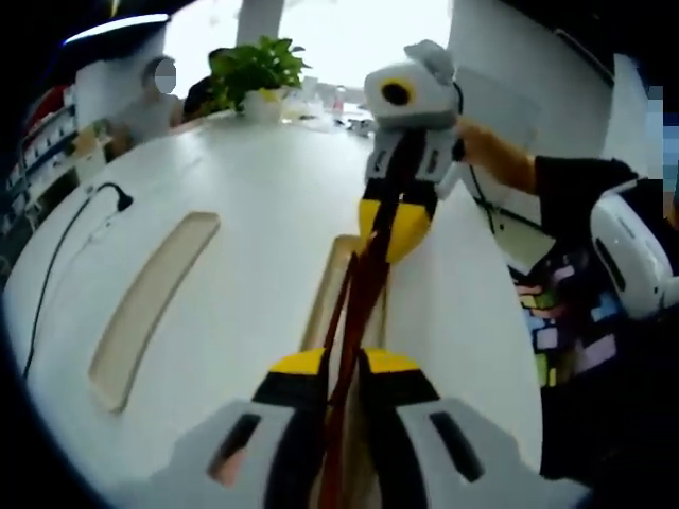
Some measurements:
Quick one: the surface at column 437, row 299 nearer the lens than the surface at column 425, row 75?
a: Yes b: No
-> b
Quick one: the surface at column 442, row 288 nearer the lens than the surface at column 192, row 142?
a: No b: Yes
-> b
Quick one: the surface at column 518, row 288 nearer the lens than the surface at column 173, row 294?
a: No b: Yes
-> a
Work out how far the surface at column 288, row 379 is from the surface at column 173, row 294.
a: 0.32 m b: 0.15 m
-> b
If I'm looking through this camera, how far away is the surface at column 288, row 379?
a: 0.15 m b: 0.07 m
-> b
